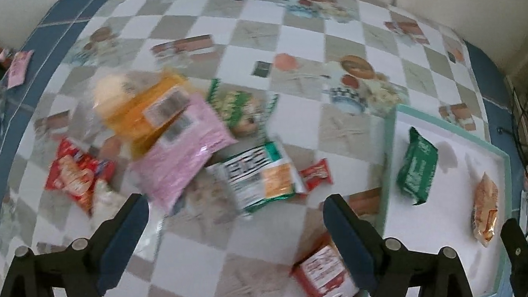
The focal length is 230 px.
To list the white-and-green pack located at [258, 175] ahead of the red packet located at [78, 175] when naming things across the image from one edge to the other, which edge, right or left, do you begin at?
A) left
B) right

B) right

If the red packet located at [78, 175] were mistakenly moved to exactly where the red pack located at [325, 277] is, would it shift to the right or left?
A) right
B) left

A) right

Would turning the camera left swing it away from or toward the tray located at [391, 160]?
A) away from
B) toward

A) away from

